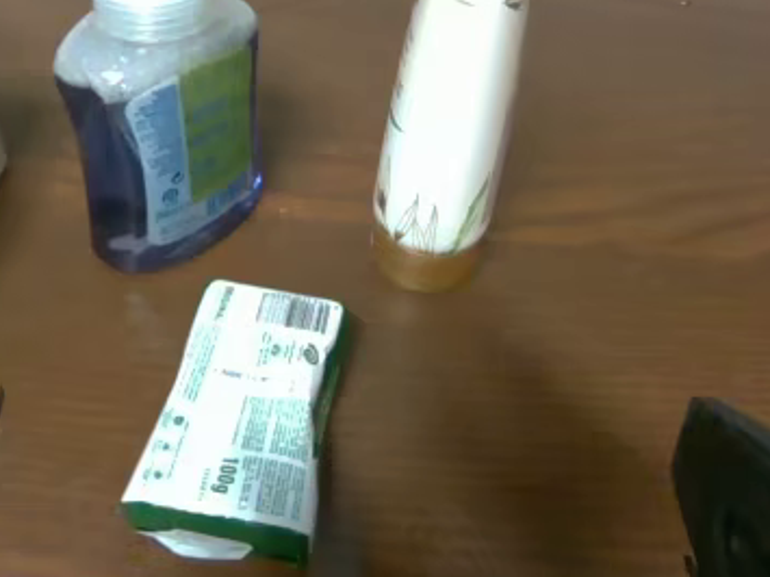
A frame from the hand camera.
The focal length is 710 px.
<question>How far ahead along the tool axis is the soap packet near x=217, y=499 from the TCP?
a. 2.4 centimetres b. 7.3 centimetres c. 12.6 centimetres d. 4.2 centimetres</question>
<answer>b.</answer>
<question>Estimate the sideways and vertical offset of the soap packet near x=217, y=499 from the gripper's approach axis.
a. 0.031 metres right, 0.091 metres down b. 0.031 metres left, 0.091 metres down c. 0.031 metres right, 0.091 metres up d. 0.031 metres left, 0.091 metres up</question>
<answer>b.</answer>
